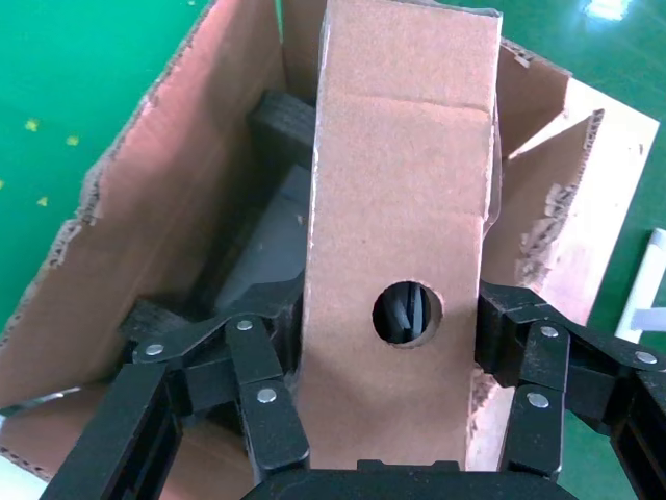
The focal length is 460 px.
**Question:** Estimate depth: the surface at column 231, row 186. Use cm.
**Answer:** Maybe 55.5 centimeters.

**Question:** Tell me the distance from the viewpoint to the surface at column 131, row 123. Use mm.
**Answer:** Its depth is about 322 millimeters.

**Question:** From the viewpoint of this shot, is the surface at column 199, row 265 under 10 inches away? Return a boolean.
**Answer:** false

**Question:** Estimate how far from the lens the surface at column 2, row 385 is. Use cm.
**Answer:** Roughly 30.6 centimeters.

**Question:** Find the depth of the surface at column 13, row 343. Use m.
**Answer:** Maybe 0.296 meters.

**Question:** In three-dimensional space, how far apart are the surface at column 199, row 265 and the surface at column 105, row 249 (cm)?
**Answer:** Roughly 20.4 centimeters.

